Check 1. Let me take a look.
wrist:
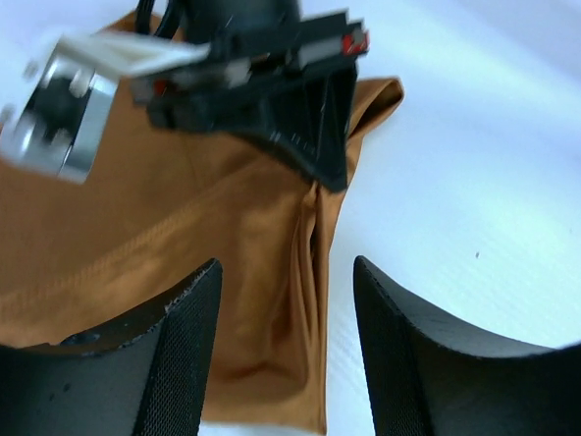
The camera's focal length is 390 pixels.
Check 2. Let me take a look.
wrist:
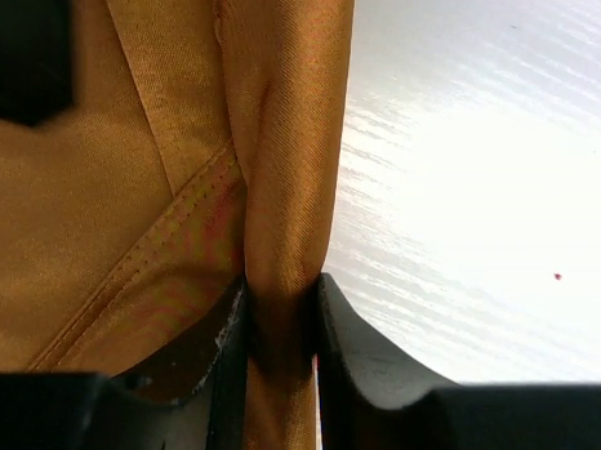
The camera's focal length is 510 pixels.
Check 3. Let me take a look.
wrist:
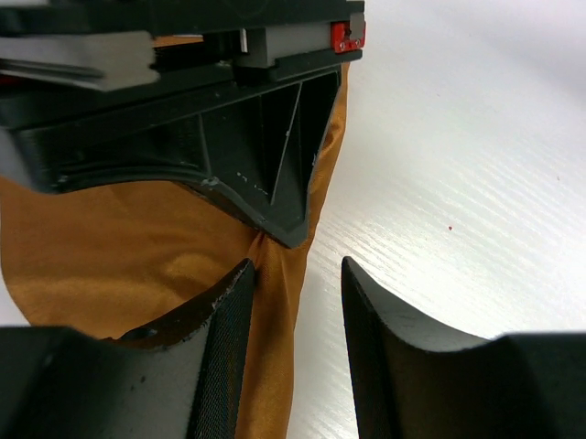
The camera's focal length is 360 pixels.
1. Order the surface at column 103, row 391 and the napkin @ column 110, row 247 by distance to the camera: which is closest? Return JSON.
{"answer": "surface at column 103, row 391"}
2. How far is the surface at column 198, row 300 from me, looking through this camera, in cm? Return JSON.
{"answer_cm": 10.0}
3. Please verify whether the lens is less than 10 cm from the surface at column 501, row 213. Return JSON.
{"answer": false}
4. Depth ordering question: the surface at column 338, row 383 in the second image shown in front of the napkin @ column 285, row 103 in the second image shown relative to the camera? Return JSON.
{"answer": true}
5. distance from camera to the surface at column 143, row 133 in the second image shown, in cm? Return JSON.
{"answer_cm": 14.8}
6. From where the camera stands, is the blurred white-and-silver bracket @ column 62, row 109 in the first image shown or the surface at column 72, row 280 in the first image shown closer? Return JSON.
{"answer": "blurred white-and-silver bracket @ column 62, row 109 in the first image shown"}
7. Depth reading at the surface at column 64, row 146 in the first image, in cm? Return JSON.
{"answer_cm": 12.6}
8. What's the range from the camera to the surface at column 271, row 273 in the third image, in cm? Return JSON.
{"answer_cm": 17.2}
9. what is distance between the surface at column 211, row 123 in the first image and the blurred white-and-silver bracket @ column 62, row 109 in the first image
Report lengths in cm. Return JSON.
{"answer_cm": 5.2}
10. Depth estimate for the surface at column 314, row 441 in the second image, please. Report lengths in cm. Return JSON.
{"answer_cm": 14.8}
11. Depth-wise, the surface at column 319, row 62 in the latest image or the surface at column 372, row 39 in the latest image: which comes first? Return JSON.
{"answer": "surface at column 319, row 62 in the latest image"}
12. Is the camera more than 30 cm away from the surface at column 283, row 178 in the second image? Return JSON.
{"answer": false}
